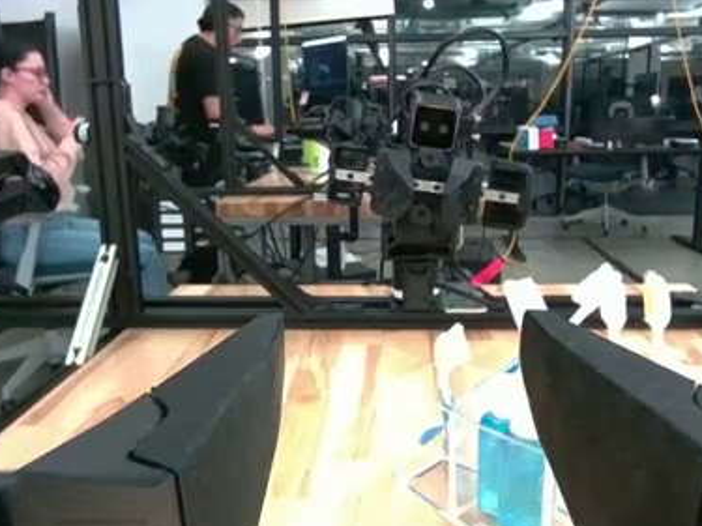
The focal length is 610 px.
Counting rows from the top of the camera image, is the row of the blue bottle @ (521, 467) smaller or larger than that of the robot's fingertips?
larger
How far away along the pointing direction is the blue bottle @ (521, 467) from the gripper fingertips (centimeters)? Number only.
20.3
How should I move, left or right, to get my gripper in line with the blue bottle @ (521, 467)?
right
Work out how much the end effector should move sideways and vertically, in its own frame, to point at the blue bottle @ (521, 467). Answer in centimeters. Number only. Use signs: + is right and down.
8.9, 20.3
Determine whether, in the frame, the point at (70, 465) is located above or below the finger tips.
below
